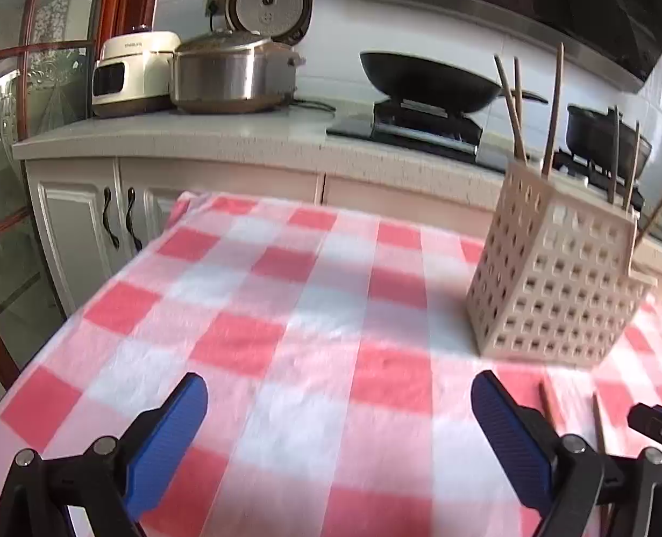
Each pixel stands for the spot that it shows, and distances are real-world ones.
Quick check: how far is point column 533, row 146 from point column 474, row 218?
68.9 centimetres
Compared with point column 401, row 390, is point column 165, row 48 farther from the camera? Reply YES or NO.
YES
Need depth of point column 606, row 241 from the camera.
17.2 centimetres
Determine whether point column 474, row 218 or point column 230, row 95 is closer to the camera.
point column 474, row 218
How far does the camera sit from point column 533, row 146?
85.8 centimetres
